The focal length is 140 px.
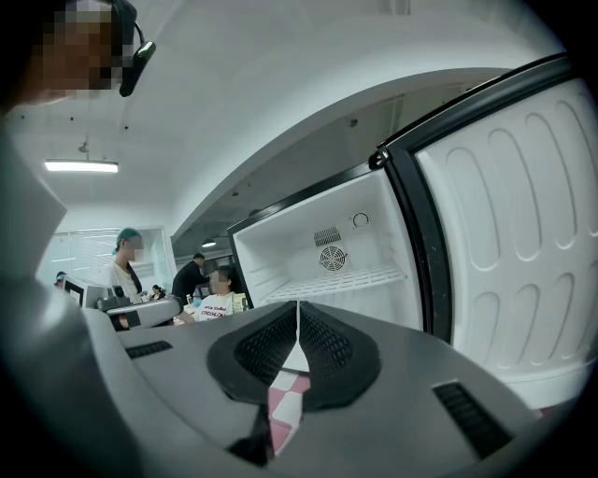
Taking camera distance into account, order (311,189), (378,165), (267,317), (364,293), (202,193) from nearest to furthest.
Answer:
(267,317)
(378,165)
(311,189)
(364,293)
(202,193)

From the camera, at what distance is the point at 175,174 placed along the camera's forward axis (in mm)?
1979

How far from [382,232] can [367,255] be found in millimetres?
87

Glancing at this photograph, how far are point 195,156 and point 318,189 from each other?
252.4 centimetres

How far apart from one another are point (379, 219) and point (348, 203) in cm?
11.1

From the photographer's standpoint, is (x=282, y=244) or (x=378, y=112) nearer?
(x=282, y=244)

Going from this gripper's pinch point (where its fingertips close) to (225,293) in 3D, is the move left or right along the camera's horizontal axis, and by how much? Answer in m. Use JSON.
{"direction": "left", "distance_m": 0.639}

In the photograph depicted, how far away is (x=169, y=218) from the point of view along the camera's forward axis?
249.3 cm

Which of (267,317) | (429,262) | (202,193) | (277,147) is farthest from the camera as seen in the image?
(202,193)

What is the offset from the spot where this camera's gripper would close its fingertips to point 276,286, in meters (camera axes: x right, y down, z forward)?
(-0.070, 0.109, 0.330)

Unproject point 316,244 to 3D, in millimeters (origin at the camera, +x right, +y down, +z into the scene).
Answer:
(55, 29, 480)

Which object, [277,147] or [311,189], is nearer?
[311,189]

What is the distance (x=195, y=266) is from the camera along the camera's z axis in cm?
206.9

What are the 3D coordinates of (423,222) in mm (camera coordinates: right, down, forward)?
(150, -16, 139)

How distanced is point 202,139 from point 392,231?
2.61 m

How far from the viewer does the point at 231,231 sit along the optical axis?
0.36m

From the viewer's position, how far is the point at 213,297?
1098 mm

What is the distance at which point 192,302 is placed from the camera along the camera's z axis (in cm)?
143.8

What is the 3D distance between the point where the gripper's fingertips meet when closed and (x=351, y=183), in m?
0.21

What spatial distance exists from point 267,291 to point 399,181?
0.41m

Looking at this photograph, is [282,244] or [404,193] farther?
[282,244]

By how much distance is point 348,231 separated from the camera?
0.43 meters

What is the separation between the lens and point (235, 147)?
1.43m

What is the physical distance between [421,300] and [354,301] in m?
0.28

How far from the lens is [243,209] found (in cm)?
419.7

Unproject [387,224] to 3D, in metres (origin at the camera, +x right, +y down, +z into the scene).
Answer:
(0.176, -0.022, 0.260)

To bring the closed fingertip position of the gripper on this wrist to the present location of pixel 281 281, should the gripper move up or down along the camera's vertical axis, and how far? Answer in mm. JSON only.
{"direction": "down", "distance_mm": 104}
